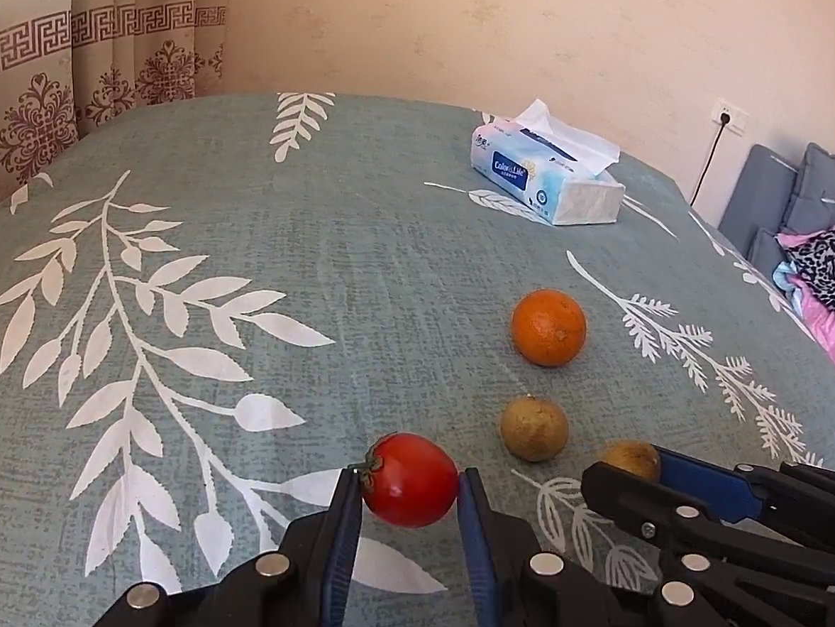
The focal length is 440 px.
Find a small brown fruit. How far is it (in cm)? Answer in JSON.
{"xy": [533, 425], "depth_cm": 16.3}
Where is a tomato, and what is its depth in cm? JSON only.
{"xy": [407, 476], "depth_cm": 11.2}
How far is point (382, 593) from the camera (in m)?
0.130
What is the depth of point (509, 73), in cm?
92.8
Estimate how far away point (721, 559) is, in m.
0.080
